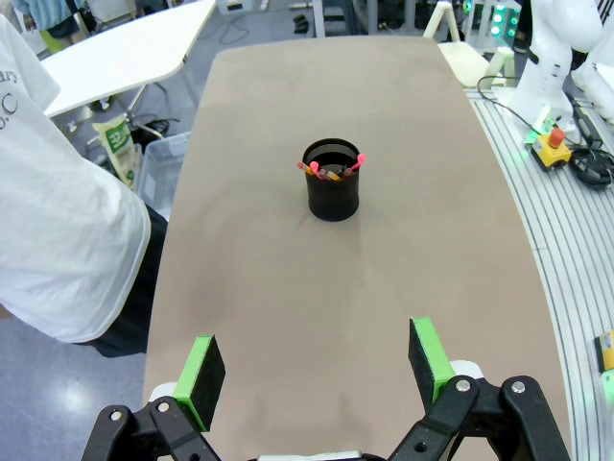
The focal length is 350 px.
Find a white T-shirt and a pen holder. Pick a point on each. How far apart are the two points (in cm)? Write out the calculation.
White T-shirt: pixel (75, 226), depth ≈ 49.9 cm
Pen holder: pixel (333, 199), depth ≈ 49.0 cm
Gap across the image ≈ 43.5 cm
Depth gap = 49.9 - 49.0 = 0.9 cm
Total distance = sqrt(gap across the image^2 + depth gap^2) = sqrt(43.5^2 + 0.9^2) = 43.5 cm
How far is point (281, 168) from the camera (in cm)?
60.5
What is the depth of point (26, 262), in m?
0.427
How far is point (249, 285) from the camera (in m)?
0.499
